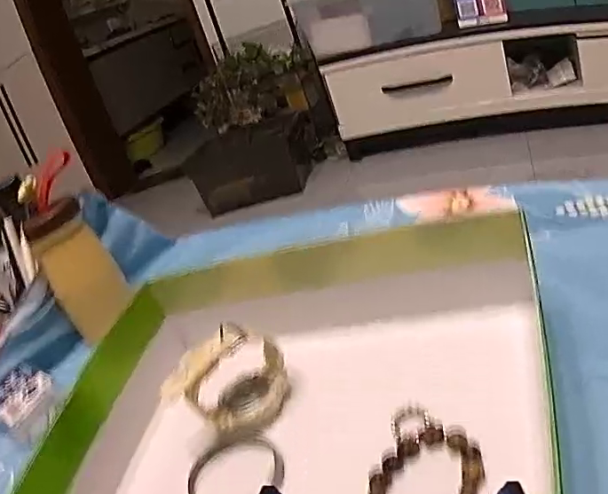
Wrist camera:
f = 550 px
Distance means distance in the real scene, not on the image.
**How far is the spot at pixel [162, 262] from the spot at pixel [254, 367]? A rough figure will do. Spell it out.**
Twenty-seven centimetres.

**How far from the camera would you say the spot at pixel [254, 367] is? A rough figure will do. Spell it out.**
Thirty-eight centimetres.

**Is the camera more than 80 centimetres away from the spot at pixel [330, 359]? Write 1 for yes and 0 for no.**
0

